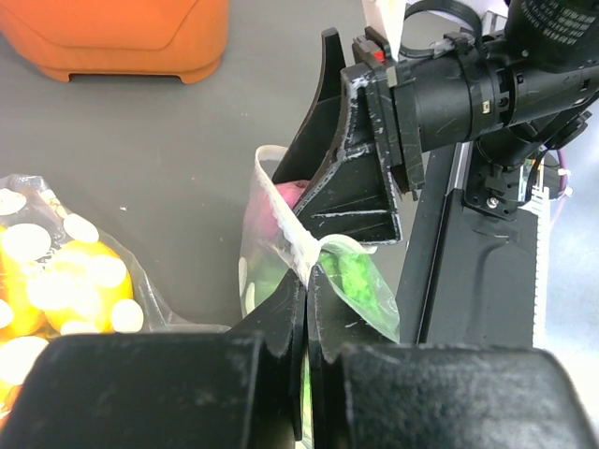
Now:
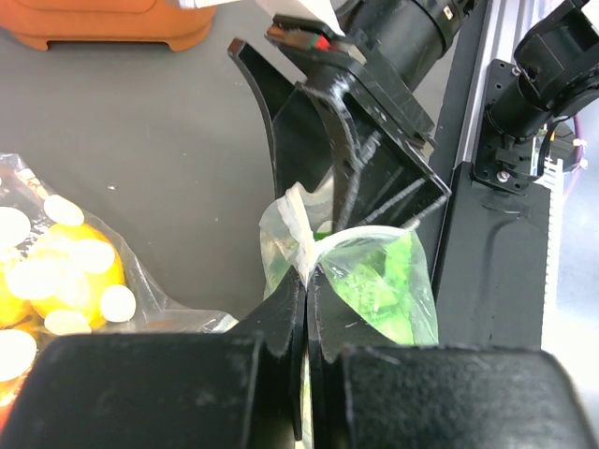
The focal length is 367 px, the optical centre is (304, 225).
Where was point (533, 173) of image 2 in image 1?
[521, 199]
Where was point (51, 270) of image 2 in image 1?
[68, 283]
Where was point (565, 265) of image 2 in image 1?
[554, 287]
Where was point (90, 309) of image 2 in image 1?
[101, 320]
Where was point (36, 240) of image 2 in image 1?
[54, 255]
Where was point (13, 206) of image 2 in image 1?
[35, 223]
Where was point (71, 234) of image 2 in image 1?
[87, 250]
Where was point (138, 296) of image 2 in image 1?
[145, 311]
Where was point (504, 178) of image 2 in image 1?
[493, 204]
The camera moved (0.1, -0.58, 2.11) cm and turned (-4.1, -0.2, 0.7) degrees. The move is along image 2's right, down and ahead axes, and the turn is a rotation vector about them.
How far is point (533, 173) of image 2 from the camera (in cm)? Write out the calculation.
Match in image 1: (521, 199)
Lens distortion: small
Without the rotation = (521, 199) rotated by (4.1, 0.2, -0.7) degrees = (524, 170)
Shift in x = 524 - 533 = -9 px, too small to triangulate
Depth ≈ 42.8 cm
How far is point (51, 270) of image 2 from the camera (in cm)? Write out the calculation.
Match in image 1: (68, 283)
Lens distortion: small
Without the rotation = (68, 283) rotated by (4.1, 0.2, -0.7) degrees = (72, 259)
Shift in x = 72 - 51 = 21 px
Pixels from centre = 72 - 304 = -232 px
Depth = (focal length × move right - pixels from centre × move ahead) / shift = (367 × 0.1 - (-232) × 2.11) / 21 = (36.7 - (-489.52)) / 21 = 526.22 / 21 = 25.1 cm
